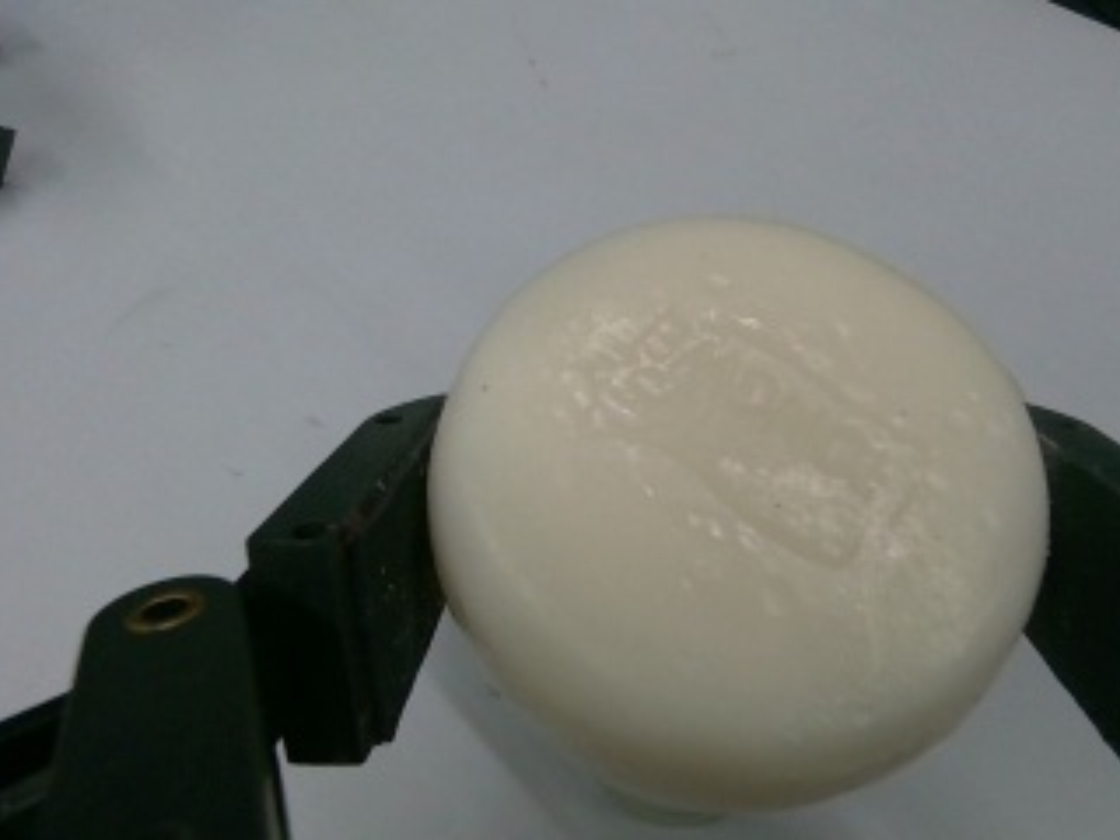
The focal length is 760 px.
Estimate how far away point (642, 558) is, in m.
0.069
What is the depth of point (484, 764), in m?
0.157
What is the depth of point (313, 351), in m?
0.212
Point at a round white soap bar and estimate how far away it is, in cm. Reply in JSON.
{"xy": [740, 484], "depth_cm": 7.2}
